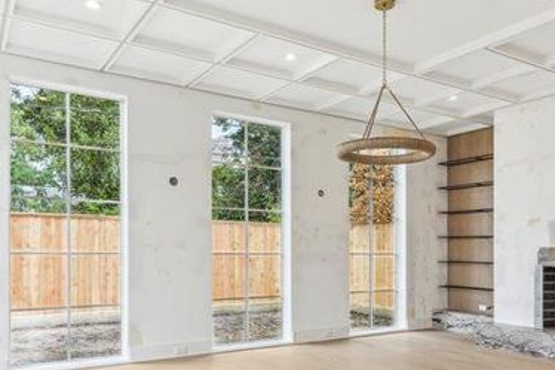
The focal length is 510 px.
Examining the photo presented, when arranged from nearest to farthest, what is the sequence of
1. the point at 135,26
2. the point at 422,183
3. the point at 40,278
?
the point at 135,26 < the point at 40,278 < the point at 422,183

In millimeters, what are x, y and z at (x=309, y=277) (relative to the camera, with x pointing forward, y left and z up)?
(7195, -469, -1363)

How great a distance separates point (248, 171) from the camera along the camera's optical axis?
712 centimetres

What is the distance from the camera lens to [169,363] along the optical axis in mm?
5754

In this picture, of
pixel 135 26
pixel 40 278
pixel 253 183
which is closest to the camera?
pixel 135 26

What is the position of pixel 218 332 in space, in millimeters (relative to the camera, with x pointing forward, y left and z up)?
(6911, 805, -2078)

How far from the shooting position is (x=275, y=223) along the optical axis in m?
7.26

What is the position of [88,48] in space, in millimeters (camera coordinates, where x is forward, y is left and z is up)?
(5439, 1880, 1310)

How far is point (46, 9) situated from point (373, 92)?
3821 millimetres

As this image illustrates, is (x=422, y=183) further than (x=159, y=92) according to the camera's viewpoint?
Yes

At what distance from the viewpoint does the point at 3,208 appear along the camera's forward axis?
17.5 ft

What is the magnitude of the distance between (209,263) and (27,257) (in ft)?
6.76

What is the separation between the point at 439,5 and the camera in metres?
4.37

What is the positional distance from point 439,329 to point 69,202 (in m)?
5.95

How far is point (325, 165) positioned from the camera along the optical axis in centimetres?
758

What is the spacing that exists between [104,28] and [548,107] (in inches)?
208

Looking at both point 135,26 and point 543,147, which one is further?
point 543,147

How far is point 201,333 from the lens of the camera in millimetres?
6255

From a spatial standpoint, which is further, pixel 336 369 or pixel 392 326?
pixel 392 326

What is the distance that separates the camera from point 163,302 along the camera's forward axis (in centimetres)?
604

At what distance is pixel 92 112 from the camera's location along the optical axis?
6332 millimetres

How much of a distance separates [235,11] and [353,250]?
4.66 metres

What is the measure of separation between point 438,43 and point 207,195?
3.19 metres
